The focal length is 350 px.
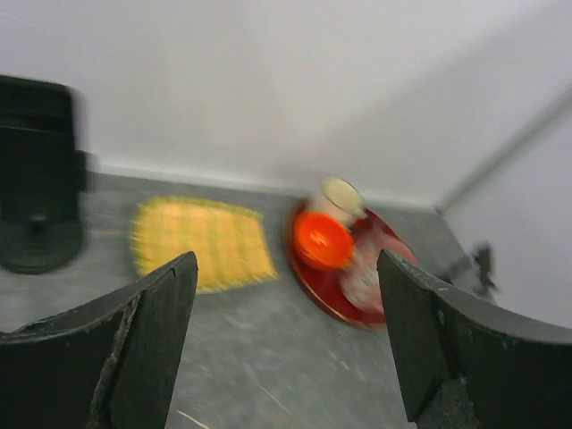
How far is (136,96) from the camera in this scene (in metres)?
0.52

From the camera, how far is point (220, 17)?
458 millimetres

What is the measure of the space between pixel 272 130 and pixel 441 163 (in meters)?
0.46

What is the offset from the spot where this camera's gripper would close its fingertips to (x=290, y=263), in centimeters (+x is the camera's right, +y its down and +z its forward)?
(0.1, 6.6, 47.6)

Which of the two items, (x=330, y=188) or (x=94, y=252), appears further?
(x=330, y=188)

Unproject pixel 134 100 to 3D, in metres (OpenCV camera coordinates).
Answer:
(-0.233, -0.171, 0.518)

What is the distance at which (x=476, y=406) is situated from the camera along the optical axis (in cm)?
7.1

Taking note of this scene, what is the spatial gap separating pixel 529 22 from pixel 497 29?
0.06m

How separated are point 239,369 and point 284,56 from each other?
1.494 ft

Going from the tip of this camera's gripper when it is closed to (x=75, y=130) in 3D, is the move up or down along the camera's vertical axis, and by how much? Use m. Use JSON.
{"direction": "up", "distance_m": 0.095}

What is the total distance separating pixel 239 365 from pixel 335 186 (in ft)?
1.23

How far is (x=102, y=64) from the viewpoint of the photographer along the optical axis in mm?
465

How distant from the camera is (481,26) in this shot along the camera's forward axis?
0.58 metres

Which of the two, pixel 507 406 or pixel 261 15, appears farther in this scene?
pixel 261 15

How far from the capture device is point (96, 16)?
42.0 centimetres

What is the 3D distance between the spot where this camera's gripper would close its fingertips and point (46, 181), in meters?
0.30

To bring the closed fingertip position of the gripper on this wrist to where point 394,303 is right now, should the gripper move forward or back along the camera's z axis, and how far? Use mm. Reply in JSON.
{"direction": "back", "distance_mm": 25}

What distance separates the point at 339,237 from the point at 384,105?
0.26 metres

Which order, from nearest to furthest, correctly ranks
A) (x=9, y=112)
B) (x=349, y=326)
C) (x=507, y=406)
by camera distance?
(x=507, y=406)
(x=9, y=112)
(x=349, y=326)

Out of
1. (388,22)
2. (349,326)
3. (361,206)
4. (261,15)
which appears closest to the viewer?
(261,15)

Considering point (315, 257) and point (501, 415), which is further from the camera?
point (315, 257)

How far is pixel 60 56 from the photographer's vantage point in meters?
0.44

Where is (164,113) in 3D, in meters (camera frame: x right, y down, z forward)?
(-0.198, -0.161, 0.549)

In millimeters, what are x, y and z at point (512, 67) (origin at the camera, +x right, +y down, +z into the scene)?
(429, -287, 671)

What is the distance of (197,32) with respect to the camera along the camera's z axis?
466 millimetres

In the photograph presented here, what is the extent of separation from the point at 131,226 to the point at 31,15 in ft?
0.93

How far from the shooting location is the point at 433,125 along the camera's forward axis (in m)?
0.74
